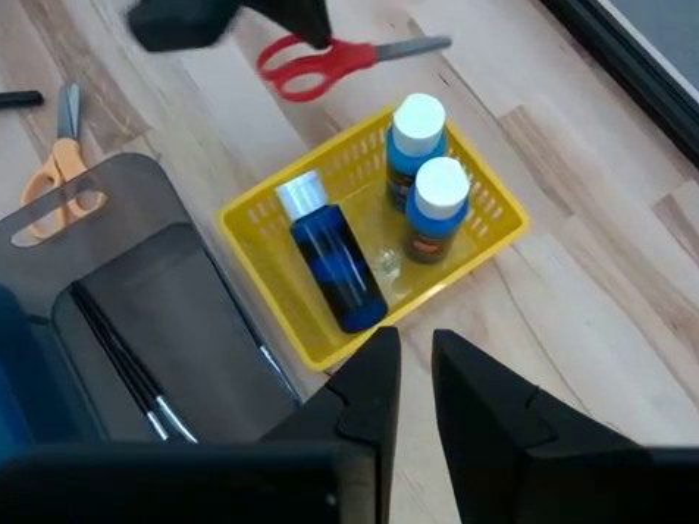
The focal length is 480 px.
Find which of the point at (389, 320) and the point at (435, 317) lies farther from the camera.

The point at (435, 317) lies farther out.

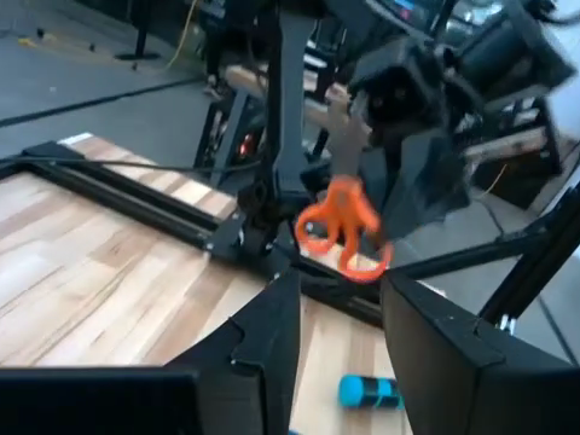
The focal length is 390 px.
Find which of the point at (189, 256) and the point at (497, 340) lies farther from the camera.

The point at (189, 256) lies farther out.

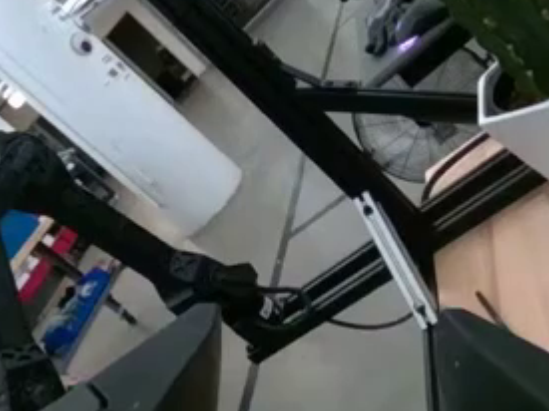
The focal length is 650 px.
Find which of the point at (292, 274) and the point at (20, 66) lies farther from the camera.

The point at (20, 66) lies farther out.

